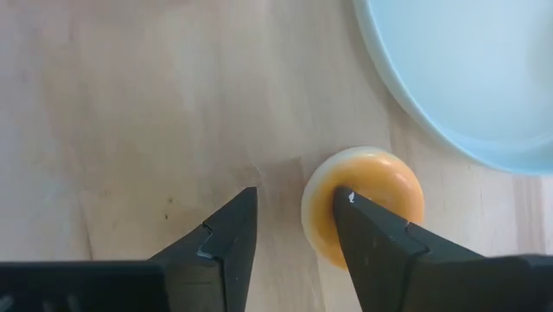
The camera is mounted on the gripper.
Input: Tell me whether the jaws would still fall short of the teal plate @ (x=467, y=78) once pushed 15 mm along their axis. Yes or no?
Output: Yes
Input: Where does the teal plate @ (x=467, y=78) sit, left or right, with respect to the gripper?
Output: right
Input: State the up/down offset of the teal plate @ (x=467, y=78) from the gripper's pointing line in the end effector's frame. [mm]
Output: 44 up
